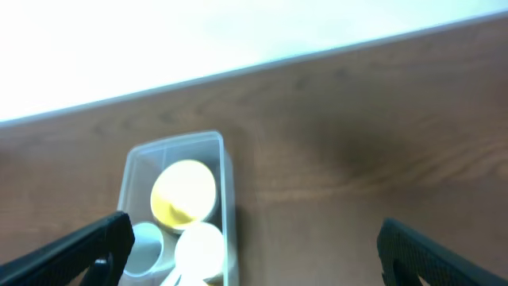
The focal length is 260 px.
The container near <196, 146> lies ahead of the gripper tips, along the gripper axis, by 35.2 centimeters.
The lateral offset of the container near <196, 146> from the gripper fingertips is 10.3 centimeters left.
For the fingertips to be even with the cup near <184, 190>, the arm must advance 32.2 centimeters.
Compared with the jaws, the cup near <184, 190> is off to the left.
